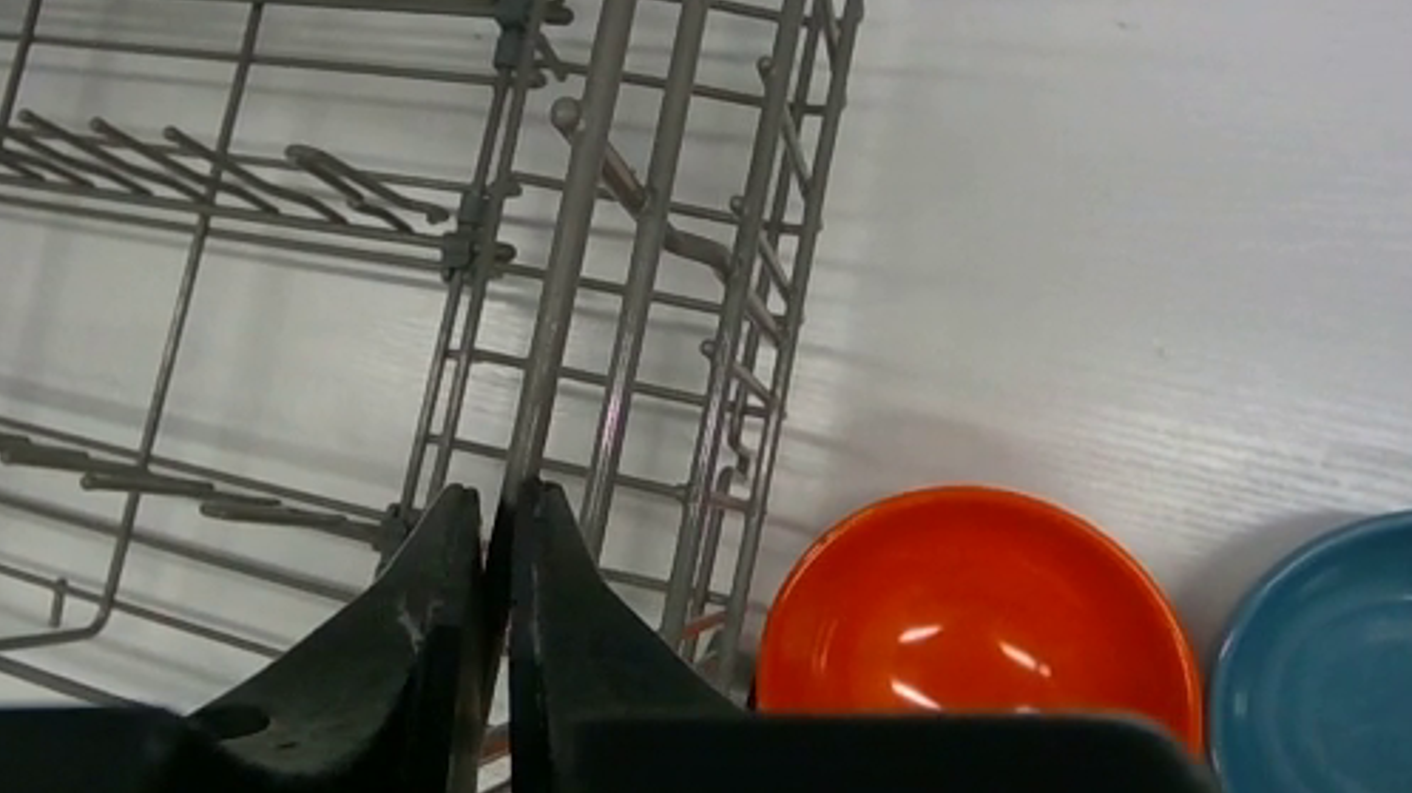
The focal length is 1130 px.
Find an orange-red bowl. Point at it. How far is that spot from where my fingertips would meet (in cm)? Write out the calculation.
Where the fingertips would meet: pixel (505, 509), depth ≈ 14.9 cm
Orange-red bowl: pixel (953, 598), depth ≈ 32.3 cm
Ahead = object depth - fingertip depth = 32.3 - 14.9 = 17.4 cm
Right of the fingertips ≈ 12.3 cm
Down from the fingertips ≈ 4.9 cm
Total distance = sqrt(ahead^2 + right^2 + down^2) = sqrt(17.4^2 + 12.3^2 + 4.9^2) = 21.9 cm
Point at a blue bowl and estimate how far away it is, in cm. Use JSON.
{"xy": [1331, 669], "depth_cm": 30.7}
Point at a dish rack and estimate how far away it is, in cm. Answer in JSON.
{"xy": [120, 262], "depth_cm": 45.1}
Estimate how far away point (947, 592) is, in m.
0.323
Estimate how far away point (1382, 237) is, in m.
0.325
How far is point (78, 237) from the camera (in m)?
0.460
